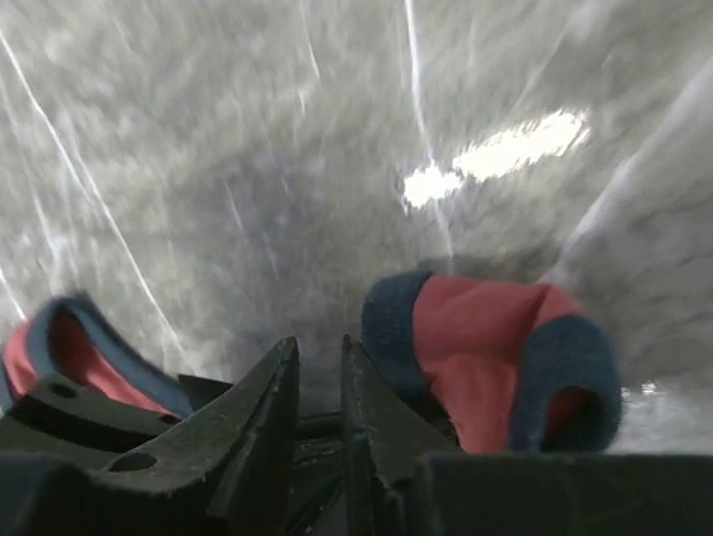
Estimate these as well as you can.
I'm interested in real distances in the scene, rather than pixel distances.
For the log: distance between the spot at pixel (x=38, y=212) and the spot at pixel (x=609, y=53)? Roughly is fine. Reply in plain English. Approximately 24 centimetres.
Please report the distance between the lens and the spot at pixel (x=609, y=53). Roughly is fine. Reply in plain English. I'd estimate 13 centimetres.
Could you estimate how much farther the spot at pixel (x=38, y=212) is from the camera than the spot at pixel (x=182, y=315)? Roughly is fine. Reply in plain English. Close to 4 centimetres.
What's the z-distance of the spot at pixel (x=24, y=99) from the camera? Roughly is fine. Reply in plain English. About 25 centimetres from the camera.
